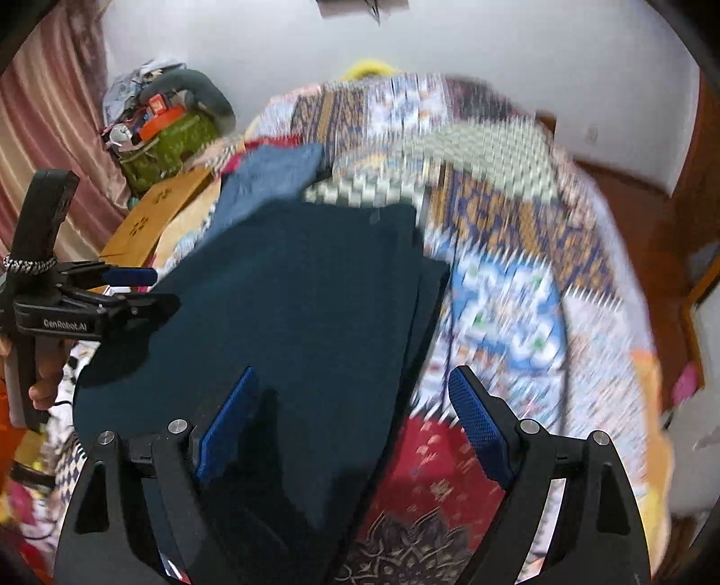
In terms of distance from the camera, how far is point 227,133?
1420mm

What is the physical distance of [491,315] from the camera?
0.786 feet

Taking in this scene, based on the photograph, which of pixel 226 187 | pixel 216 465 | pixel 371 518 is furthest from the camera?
pixel 226 187

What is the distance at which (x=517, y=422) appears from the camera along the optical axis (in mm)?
69

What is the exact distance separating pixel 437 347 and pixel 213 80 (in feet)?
5.909

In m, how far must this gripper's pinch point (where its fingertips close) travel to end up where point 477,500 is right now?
0.121

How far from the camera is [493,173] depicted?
34.3cm

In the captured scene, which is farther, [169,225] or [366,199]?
[169,225]

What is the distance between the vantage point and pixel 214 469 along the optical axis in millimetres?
61

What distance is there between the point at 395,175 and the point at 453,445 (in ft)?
0.940

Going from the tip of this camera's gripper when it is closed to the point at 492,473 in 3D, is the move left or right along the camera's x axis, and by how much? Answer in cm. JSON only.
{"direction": "right", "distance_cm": 4.0}

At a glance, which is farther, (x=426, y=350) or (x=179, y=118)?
(x=179, y=118)

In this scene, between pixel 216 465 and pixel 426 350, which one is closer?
pixel 216 465

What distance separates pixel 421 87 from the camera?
49.5cm

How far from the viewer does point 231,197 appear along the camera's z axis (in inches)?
17.17

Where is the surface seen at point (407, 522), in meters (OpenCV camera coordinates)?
(0.031, 0.126, 0.118)

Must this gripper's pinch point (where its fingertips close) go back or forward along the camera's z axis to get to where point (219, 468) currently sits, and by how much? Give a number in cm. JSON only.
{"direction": "back", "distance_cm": 6.5}

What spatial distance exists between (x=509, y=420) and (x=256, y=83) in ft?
5.631

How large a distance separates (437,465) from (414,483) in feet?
0.062

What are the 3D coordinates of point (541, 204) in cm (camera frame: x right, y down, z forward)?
(26.2, -13.1, 30.6)

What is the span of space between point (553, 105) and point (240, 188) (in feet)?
4.997

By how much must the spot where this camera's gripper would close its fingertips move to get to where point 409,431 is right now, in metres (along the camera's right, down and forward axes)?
(0.034, 0.045, 0.027)

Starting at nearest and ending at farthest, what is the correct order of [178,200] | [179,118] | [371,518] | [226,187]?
[371,518], [226,187], [178,200], [179,118]

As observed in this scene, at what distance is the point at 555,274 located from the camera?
0.819 ft

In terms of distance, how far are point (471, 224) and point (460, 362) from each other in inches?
6.80

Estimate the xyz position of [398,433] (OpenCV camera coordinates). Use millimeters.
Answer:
(29, 82, 155)

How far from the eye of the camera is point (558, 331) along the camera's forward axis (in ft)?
0.686
